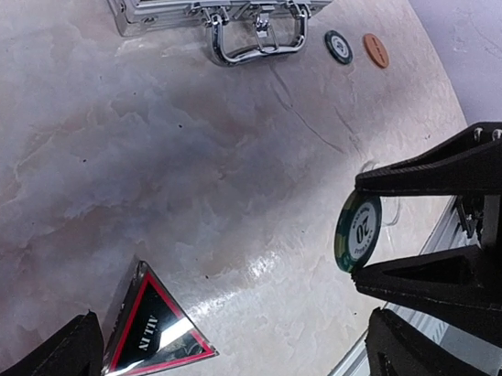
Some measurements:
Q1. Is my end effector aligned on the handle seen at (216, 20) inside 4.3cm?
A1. No

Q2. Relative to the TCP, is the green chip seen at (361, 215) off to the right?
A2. Yes

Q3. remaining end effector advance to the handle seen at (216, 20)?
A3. 155mm

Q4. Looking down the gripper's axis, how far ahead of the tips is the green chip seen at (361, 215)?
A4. 44mm

